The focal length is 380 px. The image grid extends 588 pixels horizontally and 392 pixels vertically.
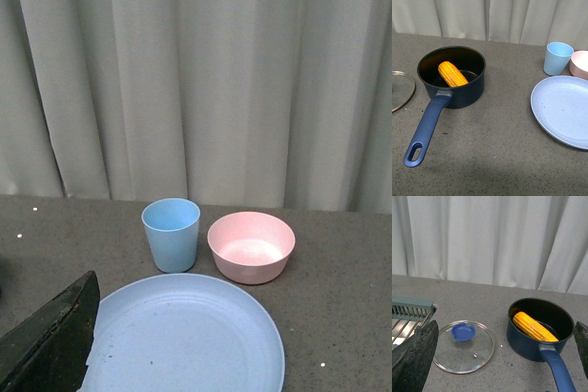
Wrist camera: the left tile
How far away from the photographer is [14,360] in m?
0.07

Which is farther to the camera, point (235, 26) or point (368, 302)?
point (235, 26)

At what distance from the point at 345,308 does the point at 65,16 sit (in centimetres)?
54.3

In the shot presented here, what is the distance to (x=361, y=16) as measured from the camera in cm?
49.5

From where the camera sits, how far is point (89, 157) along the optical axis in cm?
66.2

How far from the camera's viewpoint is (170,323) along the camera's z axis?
44.7cm

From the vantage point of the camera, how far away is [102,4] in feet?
1.80

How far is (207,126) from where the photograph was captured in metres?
0.61

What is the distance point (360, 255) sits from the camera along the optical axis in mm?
548

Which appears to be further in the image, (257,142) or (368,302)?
(257,142)

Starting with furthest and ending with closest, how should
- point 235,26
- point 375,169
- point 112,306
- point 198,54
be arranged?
point 375,169, point 198,54, point 235,26, point 112,306

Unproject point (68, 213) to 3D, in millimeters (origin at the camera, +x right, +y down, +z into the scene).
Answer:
(-220, 32, 673)

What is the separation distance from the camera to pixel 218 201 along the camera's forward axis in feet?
2.27

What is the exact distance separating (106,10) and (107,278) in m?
0.38

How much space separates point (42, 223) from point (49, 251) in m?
0.09

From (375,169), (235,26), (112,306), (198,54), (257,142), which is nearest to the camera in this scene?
(112,306)

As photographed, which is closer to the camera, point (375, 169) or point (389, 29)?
point (389, 29)

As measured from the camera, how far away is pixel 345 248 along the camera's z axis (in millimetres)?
565

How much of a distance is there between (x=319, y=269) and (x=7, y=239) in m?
0.48

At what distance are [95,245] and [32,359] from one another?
1.773 feet

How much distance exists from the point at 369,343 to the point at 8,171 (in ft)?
2.11

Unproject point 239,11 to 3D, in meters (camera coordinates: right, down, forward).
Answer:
(0.058, -0.249, 0.508)

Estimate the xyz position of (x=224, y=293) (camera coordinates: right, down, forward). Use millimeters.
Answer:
(35, 119, 462)
